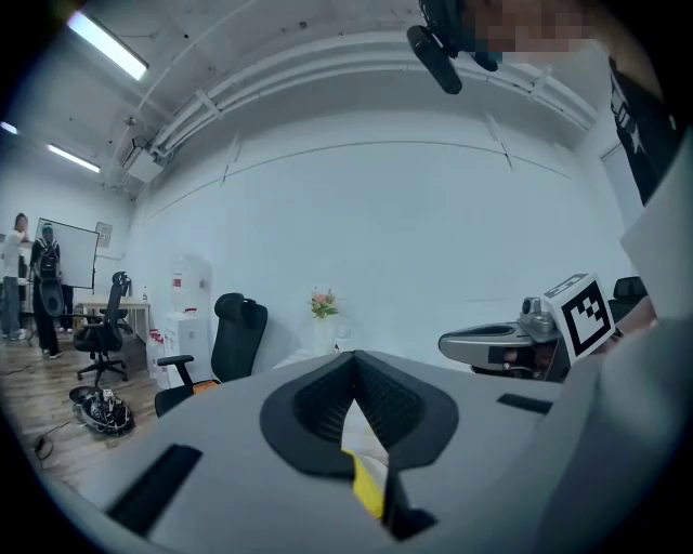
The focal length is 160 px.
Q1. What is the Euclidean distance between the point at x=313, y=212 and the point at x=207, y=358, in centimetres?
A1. Approximately 159.7 cm

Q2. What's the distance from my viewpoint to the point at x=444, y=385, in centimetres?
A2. Approximately 6.1 cm

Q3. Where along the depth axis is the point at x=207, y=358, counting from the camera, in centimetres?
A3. Approximately 112.2 cm

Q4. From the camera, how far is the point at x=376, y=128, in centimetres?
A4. Approximately 106.5 cm

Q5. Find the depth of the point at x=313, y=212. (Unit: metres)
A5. Approximately 1.068 m

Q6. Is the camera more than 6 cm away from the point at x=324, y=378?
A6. Yep

